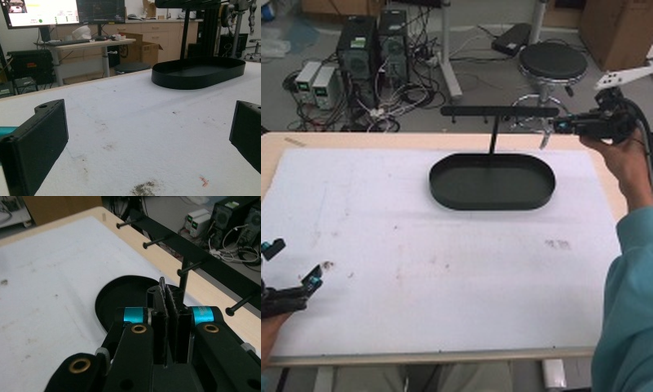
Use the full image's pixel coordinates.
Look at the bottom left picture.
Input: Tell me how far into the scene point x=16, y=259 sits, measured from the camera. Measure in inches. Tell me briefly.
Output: Point x=16, y=259 sits 20.9 in from the camera.
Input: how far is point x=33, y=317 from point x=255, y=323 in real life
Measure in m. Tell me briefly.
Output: The segment joining point x=255, y=323 and point x=33, y=317 has a length of 0.481 m.
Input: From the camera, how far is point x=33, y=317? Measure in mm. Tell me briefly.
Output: Point x=33, y=317 appears at a camera distance of 395 mm.
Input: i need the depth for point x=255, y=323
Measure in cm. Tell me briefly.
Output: The camera sees point x=255, y=323 at a depth of 36.9 cm.
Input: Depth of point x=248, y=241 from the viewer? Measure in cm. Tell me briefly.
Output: The distance from the camera to point x=248, y=241 is 150.6 cm.
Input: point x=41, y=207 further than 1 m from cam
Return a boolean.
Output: true
